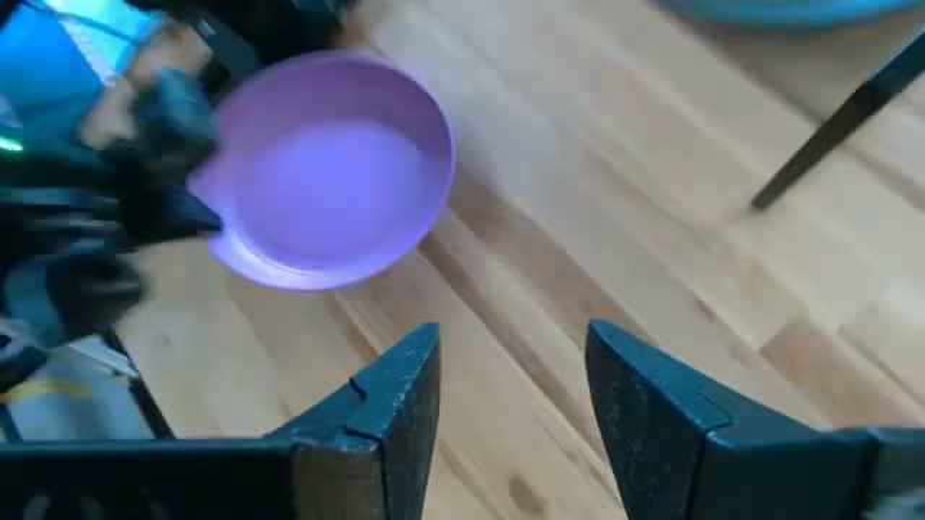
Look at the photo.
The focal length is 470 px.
- Robot self-check: advance 67 centimetres in gripper direction; still short of the purple plate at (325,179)? Write 1 for yes and 0 for no.
- 0
- If you want to line up with the purple plate, is it a left or a right move?
- left
